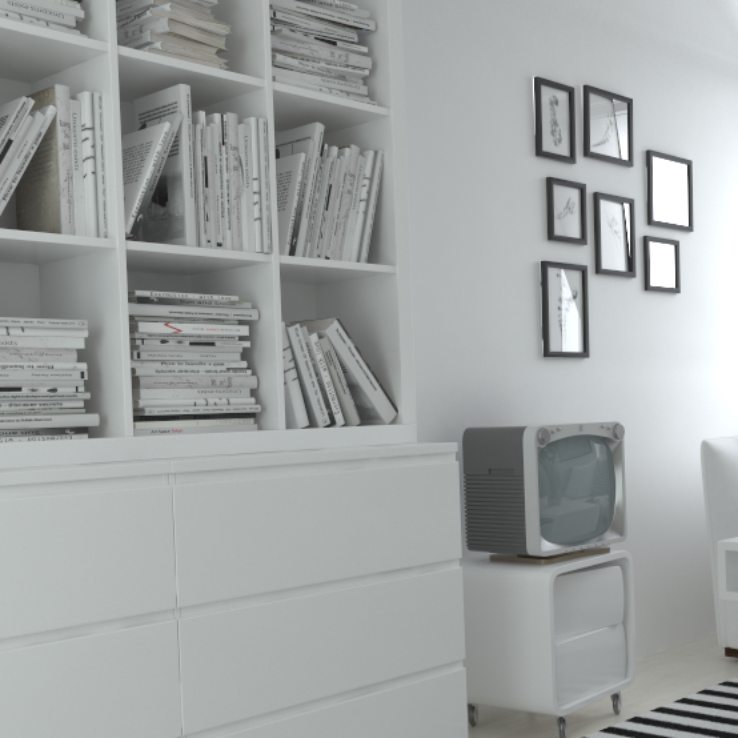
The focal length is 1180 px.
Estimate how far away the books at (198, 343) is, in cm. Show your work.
Edges: (130, 343), (251, 344)
Physical size ≈ 25.8 cm
Size in the image = √((251 − 130)² + (344 − 343)²) = 121 px
Distance = focal length × physical size / size in the image = 1180 × 25.8 / 121 = 251.6 cm
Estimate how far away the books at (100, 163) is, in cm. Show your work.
Edges: (96, 90), (103, 237)
Physical size ≈ 29.2 cm
Size in the image = √((103 − 96)² + (237 − 90)²) = 147 px
Distance = focal length × physical size / size in the image = 1180 × 29.2 / 147 = 234.4 cm
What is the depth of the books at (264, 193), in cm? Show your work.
Edges: (262, 118), (269, 253)
Physical size ≈ 29.9 cm
Size in the image = √((269 − 262)² + (253 − 118)²) = 135 px
Distance = focal length × physical size / size in the image = 1180 × 29.9 / 135 = 261.3 cm
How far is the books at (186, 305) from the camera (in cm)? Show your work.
Edges: (137, 301), (255, 308)
Physical size ≈ 25.2 cm
Size in the image = √((255 − 137)² + (308 − 301)²) = 118 px
Distance = focal length × physical size / size in the image = 1180 × 25.2 / 118 = 252.0 cm
